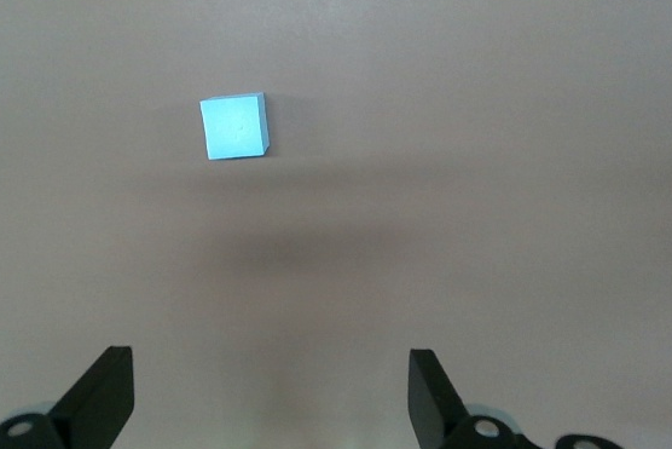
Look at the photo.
Fingertips to the blue block, what's the distance? Measure in mm. Roughly is fine.
Approx. 345mm.
